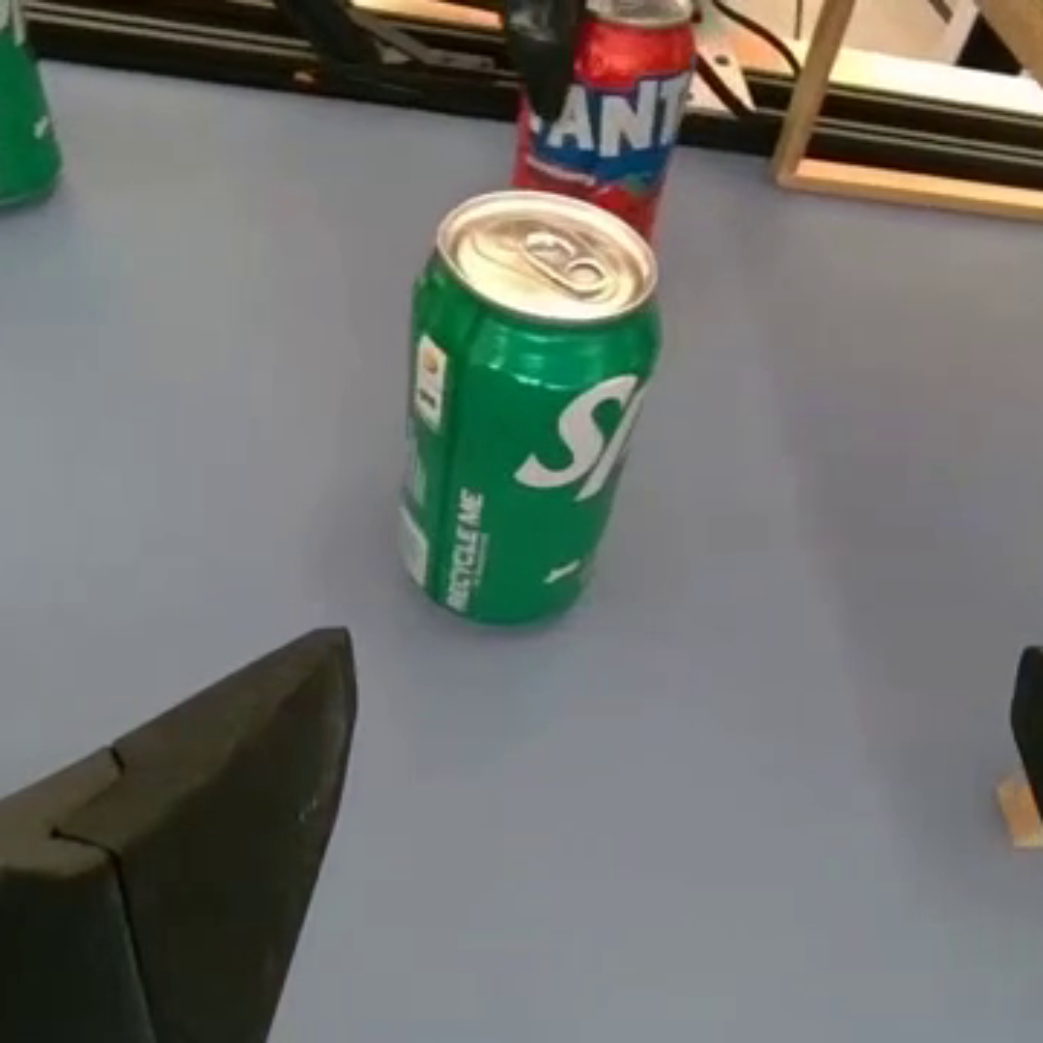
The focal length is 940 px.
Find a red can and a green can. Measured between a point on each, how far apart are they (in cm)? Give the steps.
Red can: pixel (592, 157), depth ≈ 37.7 cm
Green can: pixel (534, 320), depth ≈ 21.9 cm
Gap in the image plane ≈ 10.1 cm
Depth gap = 37.7 − 21.9 = 15.8 cm
Total distance = √(gap in the image plane² + depth gap²) = √(10.1² + 15.8²) = 18.8 cm
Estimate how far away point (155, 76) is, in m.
0.482
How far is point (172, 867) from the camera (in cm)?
6.8
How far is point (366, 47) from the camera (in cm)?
49.1
